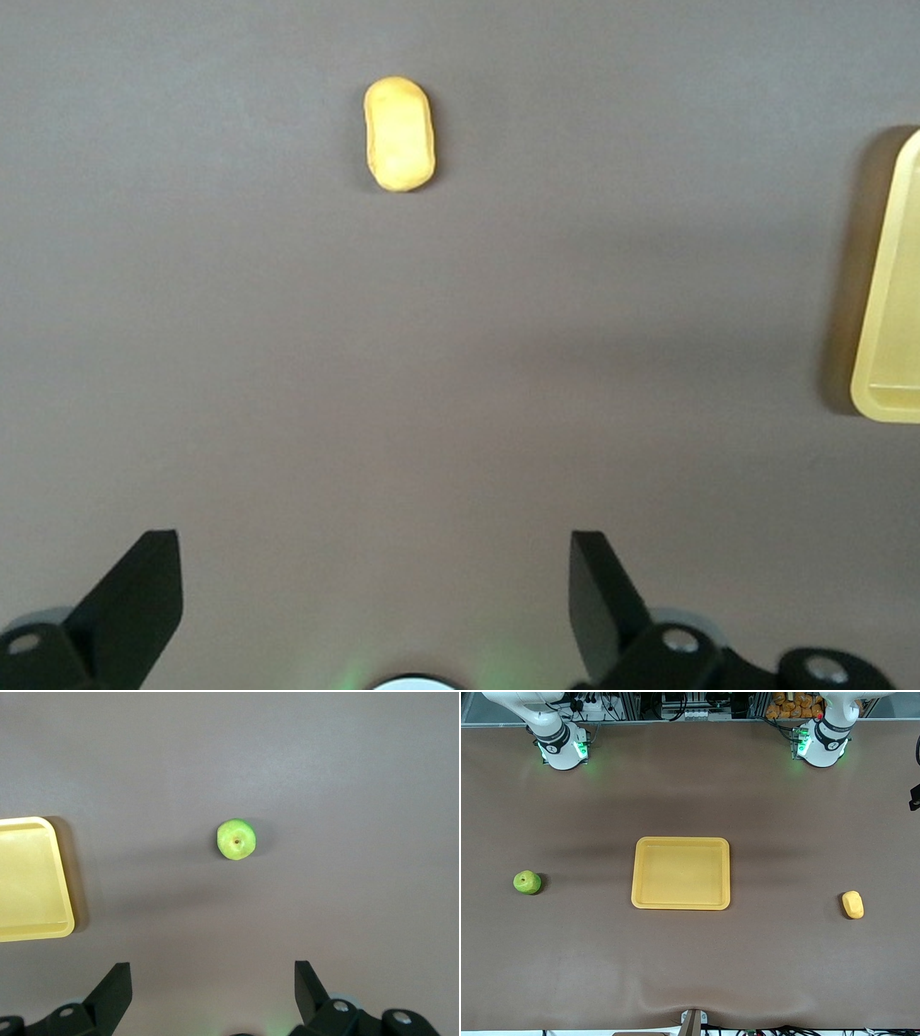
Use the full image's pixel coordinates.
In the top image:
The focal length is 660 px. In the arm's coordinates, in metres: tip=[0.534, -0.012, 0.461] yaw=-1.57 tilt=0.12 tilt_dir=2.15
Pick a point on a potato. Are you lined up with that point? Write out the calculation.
Potato: at (398, 133)
Going straight down, the gripper lands at: (456, 315)
Gap right in the image ≈ -0.042 m
Gap up in the image ≈ 0.156 m
Image right, in the arm's axes = (cos(yaw), sin(yaw)) = (cos(-1.57), sin(-1.57)) = (0.001, -1.000)
Image up, in the arm's axes = (-sin(yaw), cos(yaw)) = (1.000, 0.001)
Move = gap right · image right + gap up · image up = -0.042 · (0.001, -1.000) + 0.156 · (1.000, 0.001) = (0.156, 0.042) m
New position = tip + move = (0.534, -0.012) + (0.156, 0.042) = (0.690, 0.030) m
Distance to move = √(0.156² + 0.042²) = 0.162 m
Lined up (within 0.02 m)? 0.162 ≥ 0.02, so no
